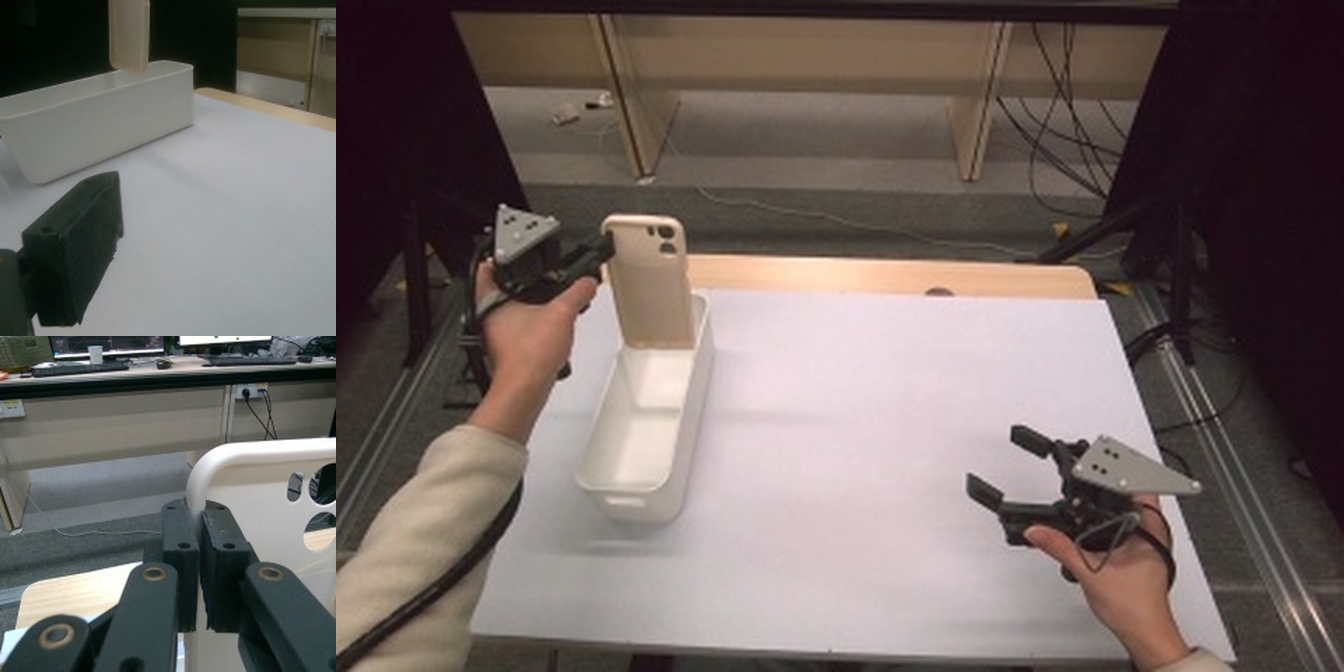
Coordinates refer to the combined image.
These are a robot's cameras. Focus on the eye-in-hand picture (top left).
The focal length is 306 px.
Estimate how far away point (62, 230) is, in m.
0.06
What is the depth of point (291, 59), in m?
1.78
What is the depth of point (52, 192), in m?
0.36
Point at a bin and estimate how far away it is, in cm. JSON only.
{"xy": [93, 117], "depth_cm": 38.3}
